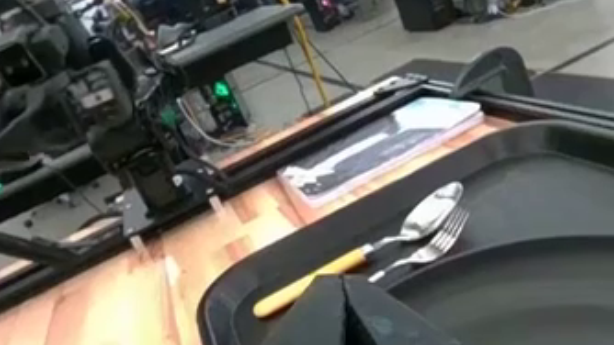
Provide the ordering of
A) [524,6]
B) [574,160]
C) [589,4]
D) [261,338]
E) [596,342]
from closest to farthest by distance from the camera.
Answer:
[596,342] → [261,338] → [574,160] → [589,4] → [524,6]

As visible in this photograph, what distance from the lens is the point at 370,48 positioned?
5.240m

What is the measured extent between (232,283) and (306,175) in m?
0.225

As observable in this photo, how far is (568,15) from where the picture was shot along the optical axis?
4003mm

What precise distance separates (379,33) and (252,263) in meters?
5.212

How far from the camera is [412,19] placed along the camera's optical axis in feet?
16.972

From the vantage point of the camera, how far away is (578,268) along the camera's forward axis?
37.7 cm

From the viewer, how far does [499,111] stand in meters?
0.652

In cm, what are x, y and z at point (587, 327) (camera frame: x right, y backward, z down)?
(15.5, -32.9, 8.6)

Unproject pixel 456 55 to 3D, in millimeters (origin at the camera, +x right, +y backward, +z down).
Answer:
(1041, -4209, -809)

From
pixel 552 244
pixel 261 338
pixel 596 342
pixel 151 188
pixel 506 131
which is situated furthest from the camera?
pixel 151 188

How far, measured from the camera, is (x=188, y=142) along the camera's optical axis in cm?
80.9

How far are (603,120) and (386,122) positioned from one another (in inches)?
11.62

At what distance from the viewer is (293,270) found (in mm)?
522

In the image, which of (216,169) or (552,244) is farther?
(216,169)

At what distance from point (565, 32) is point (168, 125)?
11.614 feet

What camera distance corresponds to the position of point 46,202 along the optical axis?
1146 millimetres

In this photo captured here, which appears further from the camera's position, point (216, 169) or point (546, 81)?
point (546, 81)

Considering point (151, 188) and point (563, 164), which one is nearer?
point (563, 164)

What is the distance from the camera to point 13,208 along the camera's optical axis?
1131 mm

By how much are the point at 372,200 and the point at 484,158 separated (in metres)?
0.112

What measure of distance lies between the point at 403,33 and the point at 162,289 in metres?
4.991

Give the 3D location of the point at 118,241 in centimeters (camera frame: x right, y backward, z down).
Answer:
(-23.5, -73.1, 8.6)
